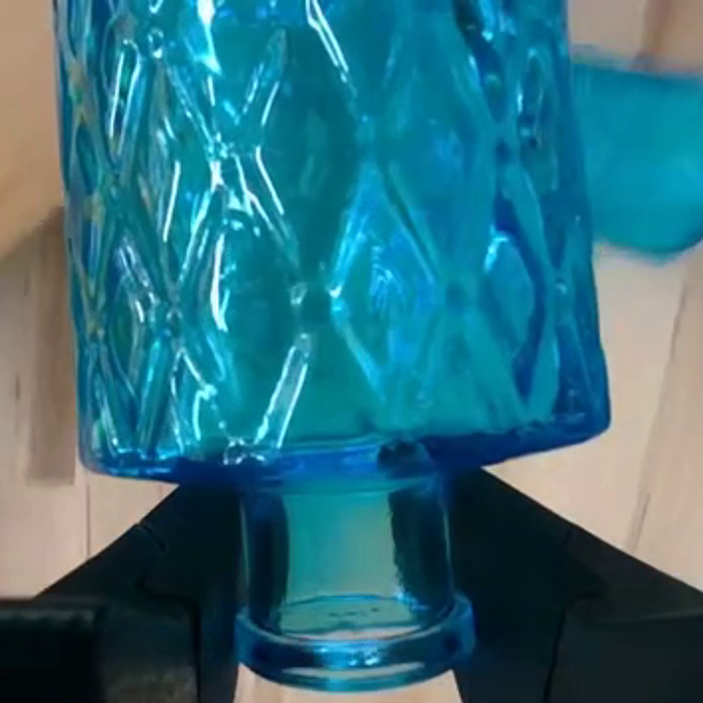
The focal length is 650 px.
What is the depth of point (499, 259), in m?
0.071
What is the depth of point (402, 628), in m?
0.072
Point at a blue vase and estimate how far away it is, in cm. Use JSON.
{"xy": [328, 221], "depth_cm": 6.6}
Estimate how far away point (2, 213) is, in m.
0.212
